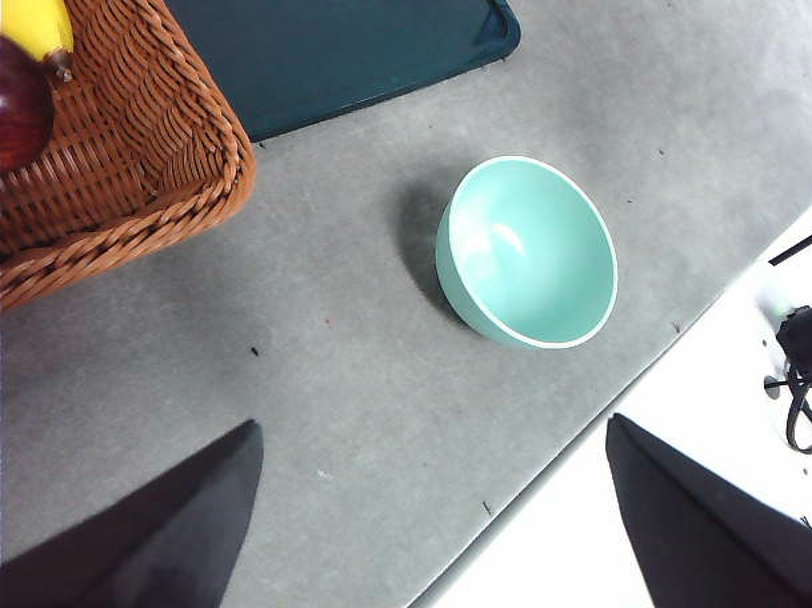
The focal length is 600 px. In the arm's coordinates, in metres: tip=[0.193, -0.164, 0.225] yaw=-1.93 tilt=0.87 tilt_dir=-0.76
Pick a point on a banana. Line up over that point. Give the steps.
Banana: at (34, 14)
Going straight down, the gripper lands at: (262, 510)
Error right in the picture ≈ -0.133 m
Error up in the picture ≈ 0.198 m
Picture right, in the arm's axes = (cos(yaw), sin(yaw)) = (cos(-1.93), sin(-1.93)) = (-0.352, -0.936)
Picture up, in the arm's axes = (-sin(yaw), cos(yaw)) = (0.936, -0.352)
Move = error right · picture right + error up · picture up = -0.133 · (-0.352, -0.936) + 0.198 · (0.936, -0.352) = (0.232, 0.055) m
New position = tip + move = (0.193, -0.164) + (0.232, 0.055) = (0.425, -0.109) m
Distance to move = √(0.232² + 0.055²) = 0.238 m
Lined up before the move (within 0.02 m)? 0.238 ≥ 0.02, so no
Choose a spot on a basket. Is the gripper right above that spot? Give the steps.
Basket: at (147, 164)
Going straight down, the gripper lands at: (262, 510)
Error right in the picture ≈ -0.079 m
Error up in the picture ≈ 0.159 m
Picture right, in the arm's axes = (cos(yaw), sin(yaw)) = (cos(-1.93), sin(-1.93)) = (-0.352, -0.936)
Picture up, in the arm's axes = (-sin(yaw), cos(yaw)) = (0.936, -0.352)
Move = error right · picture right + error up · picture up = -0.079 · (-0.352, -0.936) + 0.159 · (0.936, -0.352) = (0.177, 0.018) m
New position = tip + move = (0.193, -0.164) + (0.177, 0.018) = (0.370, -0.146) m
Distance to move = √(0.177² + 0.018²) = 0.178 m
Lined up (within 0.02 m)? 0.178 ≥ 0.02, so no
